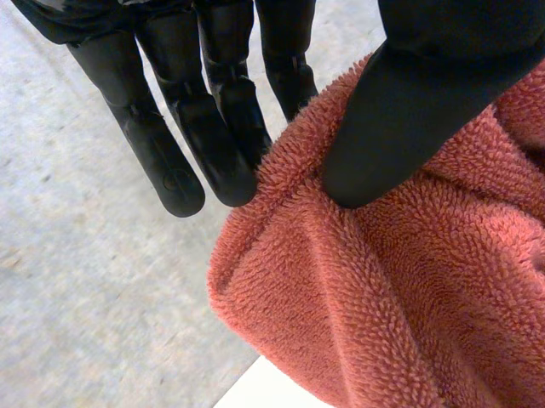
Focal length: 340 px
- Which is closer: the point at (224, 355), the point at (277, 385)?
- the point at (277, 385)
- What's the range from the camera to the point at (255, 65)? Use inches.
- approx. 29.0 in
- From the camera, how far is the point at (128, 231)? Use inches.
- approx. 23.2 in
